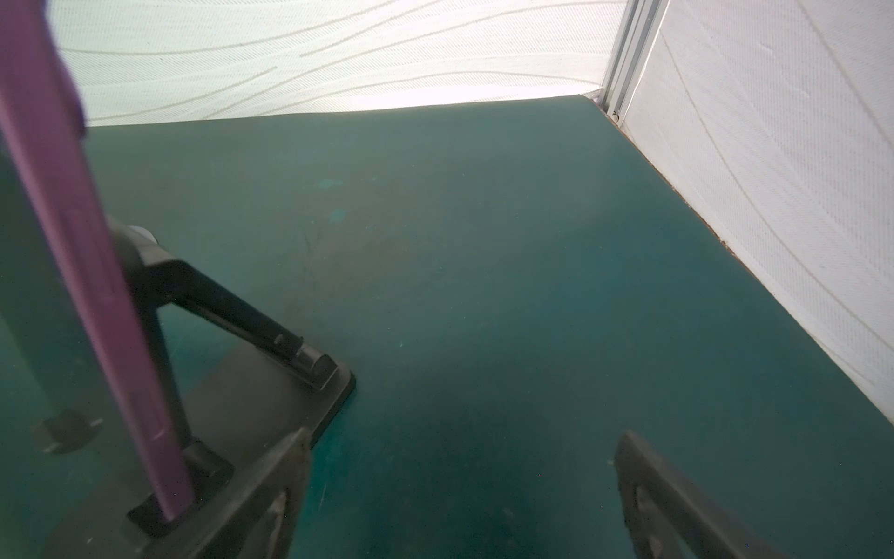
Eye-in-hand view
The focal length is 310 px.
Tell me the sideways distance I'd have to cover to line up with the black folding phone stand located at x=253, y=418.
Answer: 0.102 m to the left or so.
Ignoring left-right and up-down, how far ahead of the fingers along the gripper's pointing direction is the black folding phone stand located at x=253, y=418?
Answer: About 0.046 m along the axis.
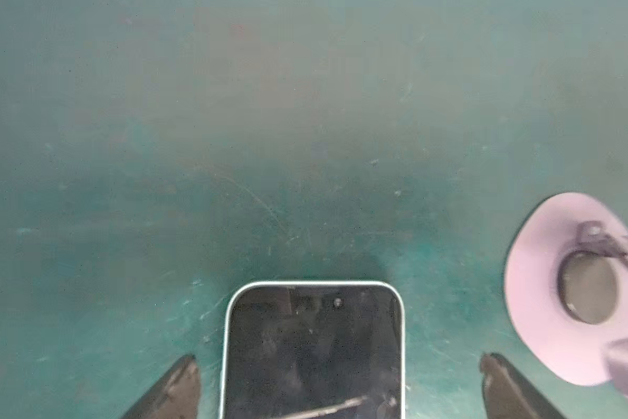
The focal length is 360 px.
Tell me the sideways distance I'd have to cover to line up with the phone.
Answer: 0.010 m to the left or so.
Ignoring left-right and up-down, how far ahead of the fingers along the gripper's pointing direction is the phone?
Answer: About 0.028 m along the axis.
